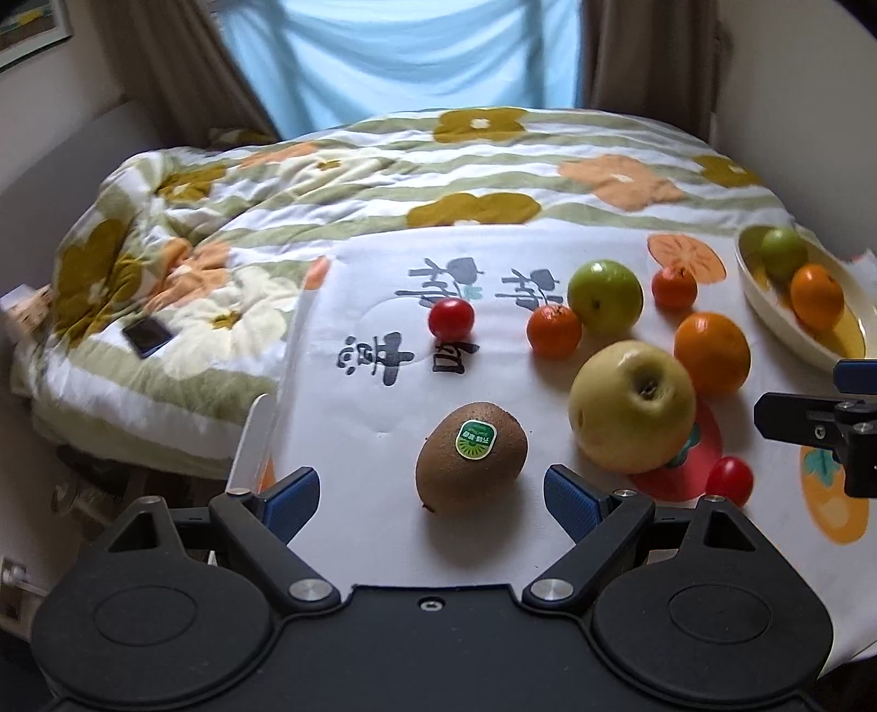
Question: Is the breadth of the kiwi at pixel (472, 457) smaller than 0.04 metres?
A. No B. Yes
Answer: A

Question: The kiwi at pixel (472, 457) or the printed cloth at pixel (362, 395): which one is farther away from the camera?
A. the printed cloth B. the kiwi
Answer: A

